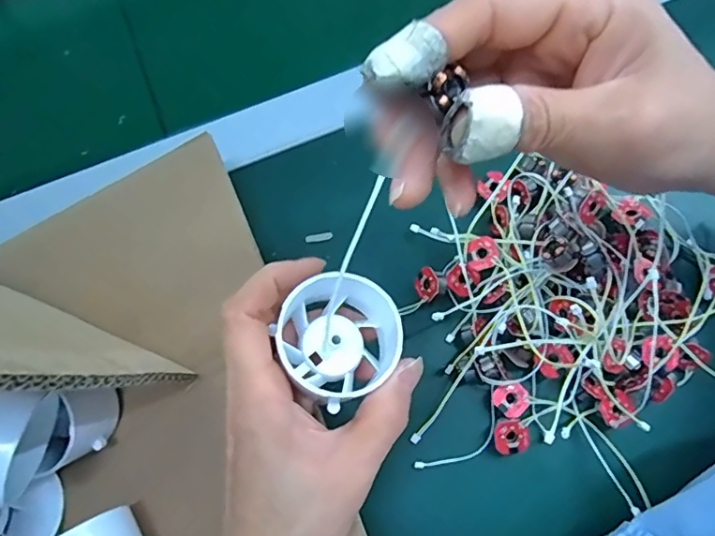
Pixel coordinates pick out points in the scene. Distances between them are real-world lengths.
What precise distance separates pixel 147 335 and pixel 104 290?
0.036 meters

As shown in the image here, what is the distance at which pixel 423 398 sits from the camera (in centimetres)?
31.2

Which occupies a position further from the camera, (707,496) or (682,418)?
(682,418)

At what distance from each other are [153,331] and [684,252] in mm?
322

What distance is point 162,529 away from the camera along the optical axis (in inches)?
10.27

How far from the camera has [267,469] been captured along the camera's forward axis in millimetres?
188

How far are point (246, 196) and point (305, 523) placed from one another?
8.60 inches

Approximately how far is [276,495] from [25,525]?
178 millimetres

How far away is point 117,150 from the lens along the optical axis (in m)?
0.359

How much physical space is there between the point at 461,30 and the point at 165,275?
20.7cm

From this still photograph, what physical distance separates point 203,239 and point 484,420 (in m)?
0.192

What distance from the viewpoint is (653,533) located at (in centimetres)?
23.6

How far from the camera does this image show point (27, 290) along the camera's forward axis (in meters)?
0.297

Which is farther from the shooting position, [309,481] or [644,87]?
[309,481]

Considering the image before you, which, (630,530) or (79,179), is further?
(79,179)

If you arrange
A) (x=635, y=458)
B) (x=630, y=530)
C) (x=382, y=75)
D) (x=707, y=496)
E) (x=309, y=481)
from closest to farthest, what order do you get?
(x=382, y=75) < (x=309, y=481) < (x=707, y=496) < (x=630, y=530) < (x=635, y=458)

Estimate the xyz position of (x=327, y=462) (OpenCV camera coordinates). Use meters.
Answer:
(-0.011, 0.072, 0.193)

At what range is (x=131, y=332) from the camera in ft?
0.918

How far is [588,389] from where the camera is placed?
0.981 feet

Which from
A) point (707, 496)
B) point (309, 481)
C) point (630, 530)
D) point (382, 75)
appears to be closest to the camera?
point (382, 75)

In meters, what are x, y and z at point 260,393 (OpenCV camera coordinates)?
(-0.035, 0.046, 0.192)

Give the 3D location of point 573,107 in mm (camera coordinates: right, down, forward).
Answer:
(63, -46, 152)

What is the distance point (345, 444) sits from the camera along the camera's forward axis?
0.197 m
